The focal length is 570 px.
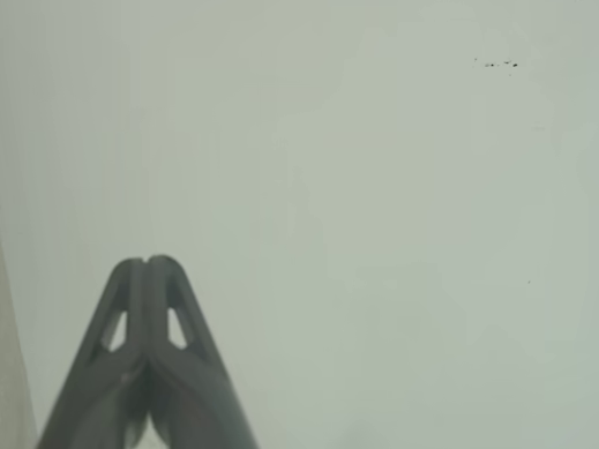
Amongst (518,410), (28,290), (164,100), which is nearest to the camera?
(164,100)

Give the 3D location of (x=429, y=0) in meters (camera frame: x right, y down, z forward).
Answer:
(0.127, -0.225, 0.608)

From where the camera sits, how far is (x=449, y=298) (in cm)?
83.1

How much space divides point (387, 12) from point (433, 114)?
0.432 ft

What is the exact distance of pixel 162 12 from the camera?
551 mm

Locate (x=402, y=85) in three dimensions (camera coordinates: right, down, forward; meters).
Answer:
(0.107, -0.150, 0.652)

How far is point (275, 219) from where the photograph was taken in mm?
709

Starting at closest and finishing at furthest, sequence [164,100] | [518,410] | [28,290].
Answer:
[164,100] → [28,290] → [518,410]

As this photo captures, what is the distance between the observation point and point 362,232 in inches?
29.31

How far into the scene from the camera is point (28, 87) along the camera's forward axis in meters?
0.560

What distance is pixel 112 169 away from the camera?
0.629 metres

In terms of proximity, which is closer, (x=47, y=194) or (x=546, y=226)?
(x=47, y=194)

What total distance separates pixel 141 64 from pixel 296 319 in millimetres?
408

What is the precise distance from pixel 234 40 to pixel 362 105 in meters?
0.161

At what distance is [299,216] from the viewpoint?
0.712 m

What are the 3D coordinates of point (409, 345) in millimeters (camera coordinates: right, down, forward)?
(153, 175, 864)

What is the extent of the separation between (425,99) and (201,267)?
327mm

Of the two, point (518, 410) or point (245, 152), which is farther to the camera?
point (518, 410)

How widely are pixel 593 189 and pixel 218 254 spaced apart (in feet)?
1.530

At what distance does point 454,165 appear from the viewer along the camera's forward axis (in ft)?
2.358

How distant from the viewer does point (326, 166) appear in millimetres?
685

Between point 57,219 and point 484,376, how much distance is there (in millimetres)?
674

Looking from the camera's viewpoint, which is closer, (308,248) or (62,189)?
(62,189)
